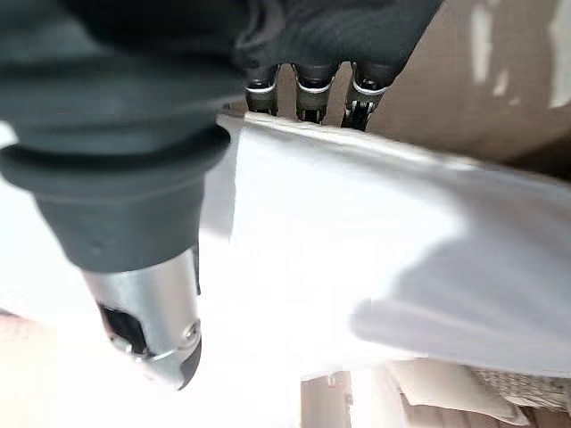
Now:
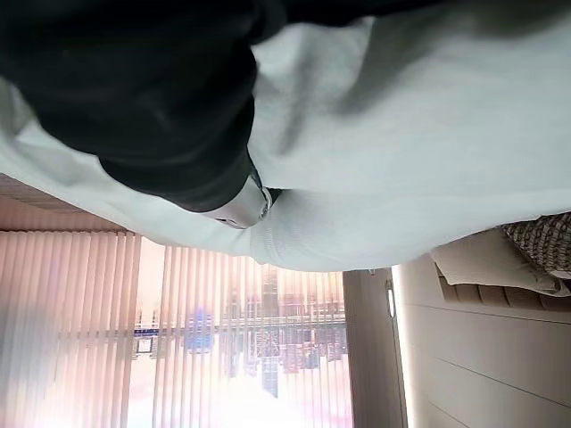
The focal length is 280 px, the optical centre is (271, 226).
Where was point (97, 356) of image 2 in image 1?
out of view
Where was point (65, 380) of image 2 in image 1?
out of view
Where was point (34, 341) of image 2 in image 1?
out of view
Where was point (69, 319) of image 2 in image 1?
out of view
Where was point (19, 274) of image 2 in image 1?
out of view
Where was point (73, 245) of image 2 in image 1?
out of view
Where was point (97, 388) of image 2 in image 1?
out of view
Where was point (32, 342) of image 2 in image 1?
out of view
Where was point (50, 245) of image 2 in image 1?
out of view
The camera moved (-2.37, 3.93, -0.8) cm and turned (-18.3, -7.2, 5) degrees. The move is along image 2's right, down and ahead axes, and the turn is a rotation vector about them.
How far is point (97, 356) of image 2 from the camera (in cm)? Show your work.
Match in image 1: out of view, so can't triangulate
Estimated depth ≈ 186.4 cm
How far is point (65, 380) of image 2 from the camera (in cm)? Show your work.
Match in image 1: out of view, so can't triangulate
Estimated depth ≈ 178.8 cm
